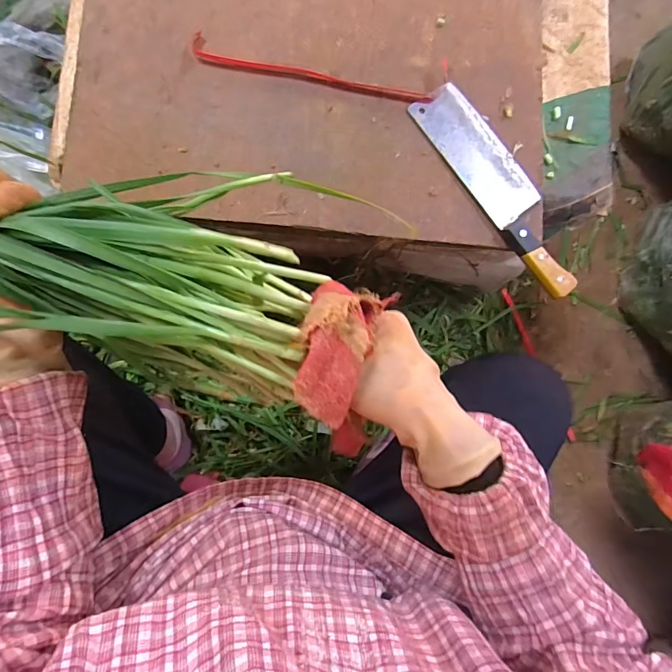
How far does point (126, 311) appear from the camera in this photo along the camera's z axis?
253 millimetres

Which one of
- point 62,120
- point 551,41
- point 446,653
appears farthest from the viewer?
point 551,41

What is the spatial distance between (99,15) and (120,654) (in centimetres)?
57.2

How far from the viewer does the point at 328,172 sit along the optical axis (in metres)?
0.451

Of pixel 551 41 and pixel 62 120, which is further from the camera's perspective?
pixel 551 41

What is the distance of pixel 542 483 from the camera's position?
12.34 inches

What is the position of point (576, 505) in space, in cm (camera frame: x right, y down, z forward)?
(51.5, 36.4, 92.2)

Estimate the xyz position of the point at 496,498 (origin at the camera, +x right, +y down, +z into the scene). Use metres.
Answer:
(0.107, 0.108, 0.283)

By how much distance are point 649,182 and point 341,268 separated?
811mm

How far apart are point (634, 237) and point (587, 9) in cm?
55.9

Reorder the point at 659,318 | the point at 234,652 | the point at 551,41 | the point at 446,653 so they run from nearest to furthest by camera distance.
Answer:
the point at 234,652
the point at 446,653
the point at 551,41
the point at 659,318

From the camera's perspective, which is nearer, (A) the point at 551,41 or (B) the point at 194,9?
(B) the point at 194,9

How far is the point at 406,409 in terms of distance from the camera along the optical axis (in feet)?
0.937

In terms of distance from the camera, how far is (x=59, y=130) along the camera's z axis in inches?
16.78

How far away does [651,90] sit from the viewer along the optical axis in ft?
2.889

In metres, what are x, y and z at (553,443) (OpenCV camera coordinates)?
(0.226, 0.112, 0.445)

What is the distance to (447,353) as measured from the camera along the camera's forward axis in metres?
0.812

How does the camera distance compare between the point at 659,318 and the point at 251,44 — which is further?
the point at 659,318

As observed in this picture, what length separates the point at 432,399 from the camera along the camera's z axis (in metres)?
0.291

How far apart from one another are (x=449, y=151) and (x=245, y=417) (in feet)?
1.571

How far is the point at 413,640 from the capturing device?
28.3cm

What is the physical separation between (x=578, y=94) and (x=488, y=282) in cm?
30.5

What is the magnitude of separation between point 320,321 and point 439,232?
26.7cm
